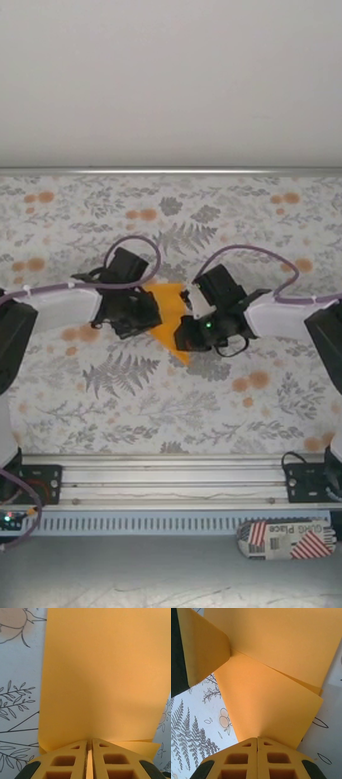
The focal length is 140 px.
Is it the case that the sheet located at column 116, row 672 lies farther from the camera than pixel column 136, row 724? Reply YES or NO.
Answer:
NO
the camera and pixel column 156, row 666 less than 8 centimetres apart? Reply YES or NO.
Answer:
NO
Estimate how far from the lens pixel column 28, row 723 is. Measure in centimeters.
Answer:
approx. 7.2 centimetres
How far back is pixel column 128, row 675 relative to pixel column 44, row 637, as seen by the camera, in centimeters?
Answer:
approx. 2.8 centimetres
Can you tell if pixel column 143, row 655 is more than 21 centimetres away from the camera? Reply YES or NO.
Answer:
NO
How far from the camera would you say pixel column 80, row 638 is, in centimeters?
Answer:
approx. 7.2 centimetres
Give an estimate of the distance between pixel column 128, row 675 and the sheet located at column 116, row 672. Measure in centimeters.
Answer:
approx. 1.0 centimetres
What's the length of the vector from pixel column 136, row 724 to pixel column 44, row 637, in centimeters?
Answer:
approx. 9.2 centimetres
